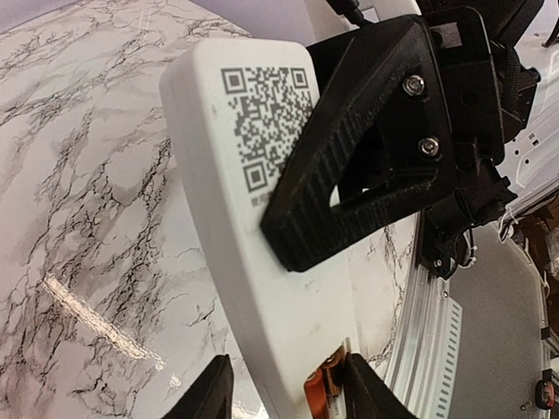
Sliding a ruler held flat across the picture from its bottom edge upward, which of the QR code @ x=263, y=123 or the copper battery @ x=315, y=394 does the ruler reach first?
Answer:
the copper battery
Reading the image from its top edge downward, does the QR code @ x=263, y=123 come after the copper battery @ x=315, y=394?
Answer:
no
